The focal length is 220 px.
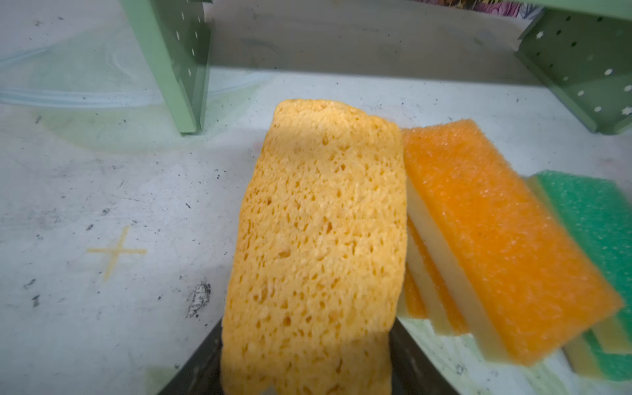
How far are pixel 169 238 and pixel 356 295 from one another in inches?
5.15

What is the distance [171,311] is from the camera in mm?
128

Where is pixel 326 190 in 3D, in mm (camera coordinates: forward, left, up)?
(87, -7, 0)

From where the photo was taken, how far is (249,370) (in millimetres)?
65

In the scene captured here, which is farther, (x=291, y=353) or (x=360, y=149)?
(x=360, y=149)

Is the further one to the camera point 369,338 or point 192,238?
point 192,238

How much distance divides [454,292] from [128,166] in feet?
0.739

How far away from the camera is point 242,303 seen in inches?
2.87

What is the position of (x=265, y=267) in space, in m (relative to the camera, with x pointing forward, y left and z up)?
(0.076, 0.015, -0.025)

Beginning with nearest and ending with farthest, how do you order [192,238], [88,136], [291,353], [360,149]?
[291,353] < [360,149] < [192,238] < [88,136]

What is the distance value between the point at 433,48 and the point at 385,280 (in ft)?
1.276

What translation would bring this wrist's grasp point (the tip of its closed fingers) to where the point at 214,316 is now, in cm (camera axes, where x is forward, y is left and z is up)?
(3.7, 5.4, -1.8)

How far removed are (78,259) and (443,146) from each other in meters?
0.231

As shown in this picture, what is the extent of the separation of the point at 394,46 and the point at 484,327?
342 mm

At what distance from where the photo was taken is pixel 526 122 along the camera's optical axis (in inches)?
11.14

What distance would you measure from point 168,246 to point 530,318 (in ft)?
0.630

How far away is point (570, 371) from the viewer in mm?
148

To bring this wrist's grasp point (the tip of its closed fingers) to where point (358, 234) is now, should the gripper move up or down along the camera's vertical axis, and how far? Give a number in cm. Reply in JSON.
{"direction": "up", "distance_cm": 3.6}

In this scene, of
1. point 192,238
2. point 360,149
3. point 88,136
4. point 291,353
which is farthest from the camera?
point 88,136

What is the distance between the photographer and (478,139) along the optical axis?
0.474 feet

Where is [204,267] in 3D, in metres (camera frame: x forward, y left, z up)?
(0.142, 0.066, -0.046)

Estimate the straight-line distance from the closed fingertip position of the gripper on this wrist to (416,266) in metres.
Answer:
0.076

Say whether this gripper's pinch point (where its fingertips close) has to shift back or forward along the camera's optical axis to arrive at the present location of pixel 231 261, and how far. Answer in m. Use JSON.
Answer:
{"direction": "forward", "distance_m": 0.053}

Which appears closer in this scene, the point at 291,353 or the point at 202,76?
the point at 291,353

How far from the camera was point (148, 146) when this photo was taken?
178 mm

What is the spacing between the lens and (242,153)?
0.623 ft

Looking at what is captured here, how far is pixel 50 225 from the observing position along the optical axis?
0.459ft
